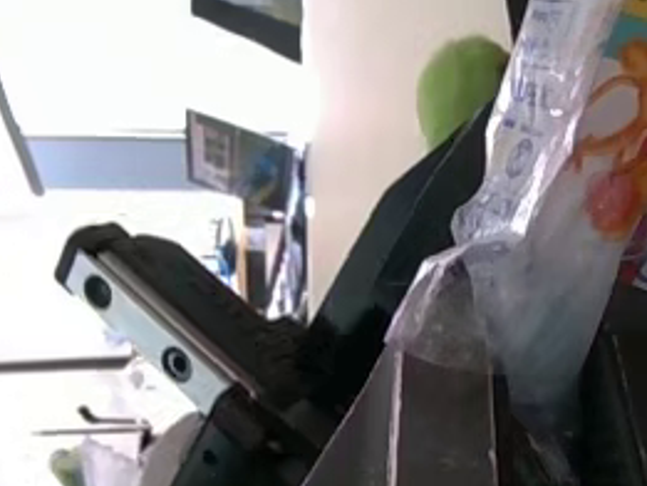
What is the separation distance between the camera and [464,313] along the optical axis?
0.242ft

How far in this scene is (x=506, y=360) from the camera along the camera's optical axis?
0.07 m

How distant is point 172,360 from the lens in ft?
0.52

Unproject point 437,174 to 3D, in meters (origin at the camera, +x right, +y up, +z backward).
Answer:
(0.016, 0.010, -0.136)

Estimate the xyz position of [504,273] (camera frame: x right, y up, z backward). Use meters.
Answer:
(0.014, -0.002, -0.073)

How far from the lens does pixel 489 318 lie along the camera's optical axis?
7.3 centimetres

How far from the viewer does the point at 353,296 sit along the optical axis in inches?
5.79

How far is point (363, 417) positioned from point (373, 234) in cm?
7.7

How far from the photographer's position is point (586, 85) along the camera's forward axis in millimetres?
73

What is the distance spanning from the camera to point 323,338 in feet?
0.49

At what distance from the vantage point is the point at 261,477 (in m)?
0.14

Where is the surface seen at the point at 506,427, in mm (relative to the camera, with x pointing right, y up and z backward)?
(13, -13, -67)

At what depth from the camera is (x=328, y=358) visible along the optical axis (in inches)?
5.90
